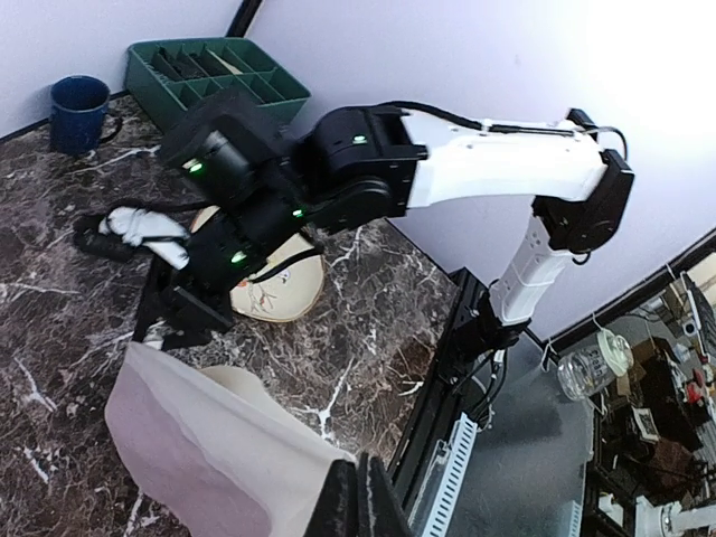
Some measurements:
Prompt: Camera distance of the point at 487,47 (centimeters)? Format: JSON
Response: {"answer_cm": 56.7}

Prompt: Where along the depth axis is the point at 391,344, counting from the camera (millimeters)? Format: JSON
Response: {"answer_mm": 579}

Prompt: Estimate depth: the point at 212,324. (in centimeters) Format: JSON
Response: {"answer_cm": 28.7}

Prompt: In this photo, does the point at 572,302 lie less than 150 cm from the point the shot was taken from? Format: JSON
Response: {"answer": true}

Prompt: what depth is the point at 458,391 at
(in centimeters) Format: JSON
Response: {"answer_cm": 59.1}

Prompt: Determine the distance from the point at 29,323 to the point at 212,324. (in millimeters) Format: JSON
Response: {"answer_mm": 231}

